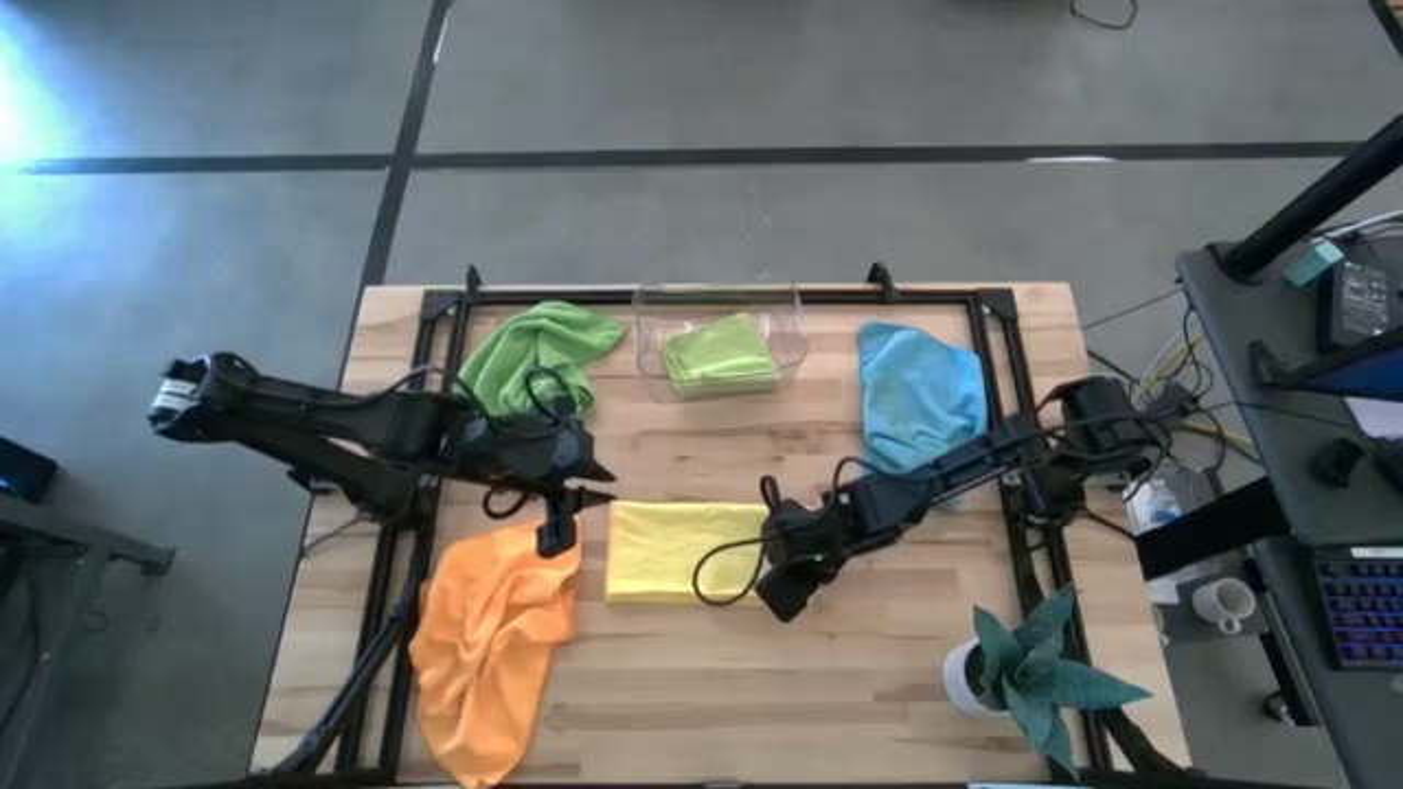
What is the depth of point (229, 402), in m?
0.661
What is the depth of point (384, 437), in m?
0.663
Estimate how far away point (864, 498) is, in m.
0.789
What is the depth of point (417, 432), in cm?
66.9
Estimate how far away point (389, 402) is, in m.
0.679
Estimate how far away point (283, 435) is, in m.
0.797
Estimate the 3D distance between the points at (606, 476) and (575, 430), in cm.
12.2
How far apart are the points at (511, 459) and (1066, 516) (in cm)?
70.2
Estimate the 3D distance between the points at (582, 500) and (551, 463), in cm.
6.4
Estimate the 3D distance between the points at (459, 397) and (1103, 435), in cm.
63.0
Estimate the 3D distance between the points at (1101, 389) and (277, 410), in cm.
79.4
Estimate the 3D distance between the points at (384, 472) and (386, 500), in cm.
3.7
